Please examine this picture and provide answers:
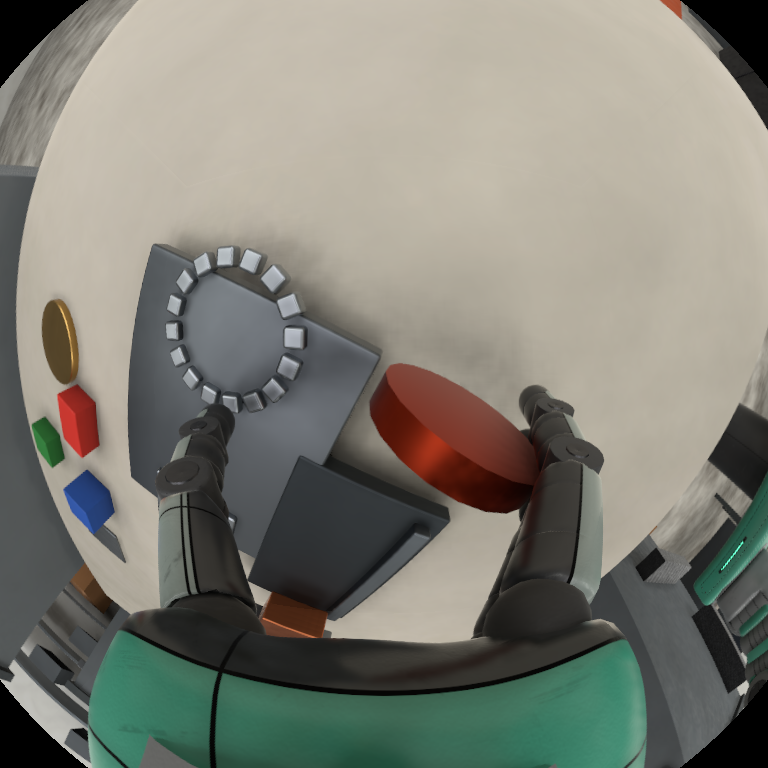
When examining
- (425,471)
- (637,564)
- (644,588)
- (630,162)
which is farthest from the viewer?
(637,564)

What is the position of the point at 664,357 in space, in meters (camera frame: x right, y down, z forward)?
(0.198, -0.019, 0.138)

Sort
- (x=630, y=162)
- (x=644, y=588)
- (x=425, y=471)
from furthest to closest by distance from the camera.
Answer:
(x=644, y=588)
(x=630, y=162)
(x=425, y=471)

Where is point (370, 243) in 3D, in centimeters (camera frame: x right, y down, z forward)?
(-0.7, -7.0, 13.4)

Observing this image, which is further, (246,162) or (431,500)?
(431,500)

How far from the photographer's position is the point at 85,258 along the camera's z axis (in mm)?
138

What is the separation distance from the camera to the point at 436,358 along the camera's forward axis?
15.2 cm

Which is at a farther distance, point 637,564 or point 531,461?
point 637,564

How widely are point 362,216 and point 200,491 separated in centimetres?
13.6

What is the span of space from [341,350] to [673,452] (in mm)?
287

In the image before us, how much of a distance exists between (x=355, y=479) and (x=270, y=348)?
84 mm

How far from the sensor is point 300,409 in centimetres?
14.4

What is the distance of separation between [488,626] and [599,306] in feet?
0.557

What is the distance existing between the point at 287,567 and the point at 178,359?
17.5cm

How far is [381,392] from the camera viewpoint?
89mm

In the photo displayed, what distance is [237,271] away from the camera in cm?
14.1

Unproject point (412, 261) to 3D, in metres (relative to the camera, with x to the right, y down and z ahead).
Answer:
(0.014, -0.061, 0.136)

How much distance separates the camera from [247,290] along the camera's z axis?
12.5 centimetres

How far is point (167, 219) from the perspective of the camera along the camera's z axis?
0.427 ft

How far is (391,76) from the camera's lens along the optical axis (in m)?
0.097

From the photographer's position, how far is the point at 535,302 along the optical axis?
0.137 m

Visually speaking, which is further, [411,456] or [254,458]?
[254,458]

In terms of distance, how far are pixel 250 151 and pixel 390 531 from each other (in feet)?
0.800
